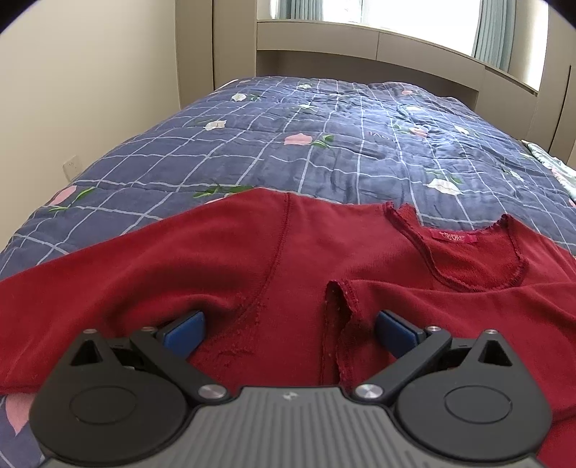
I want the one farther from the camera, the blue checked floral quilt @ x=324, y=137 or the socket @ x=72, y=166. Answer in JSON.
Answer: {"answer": "socket"}
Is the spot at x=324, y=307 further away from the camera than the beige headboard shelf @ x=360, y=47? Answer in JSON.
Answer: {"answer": false}
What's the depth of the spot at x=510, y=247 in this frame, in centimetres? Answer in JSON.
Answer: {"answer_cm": 21.1}
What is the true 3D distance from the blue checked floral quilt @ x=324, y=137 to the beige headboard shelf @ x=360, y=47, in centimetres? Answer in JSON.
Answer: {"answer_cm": 126.6}
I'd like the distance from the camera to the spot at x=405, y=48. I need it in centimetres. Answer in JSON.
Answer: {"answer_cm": 108.9}
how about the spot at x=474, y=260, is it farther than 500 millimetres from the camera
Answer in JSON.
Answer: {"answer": false}
